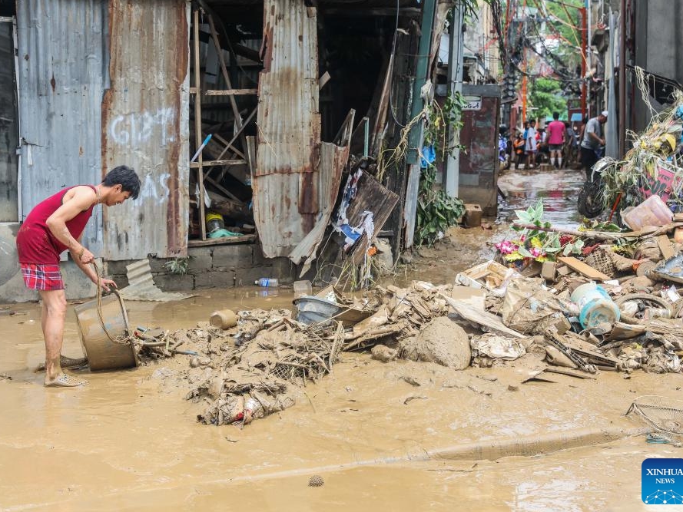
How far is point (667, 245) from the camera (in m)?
7.81
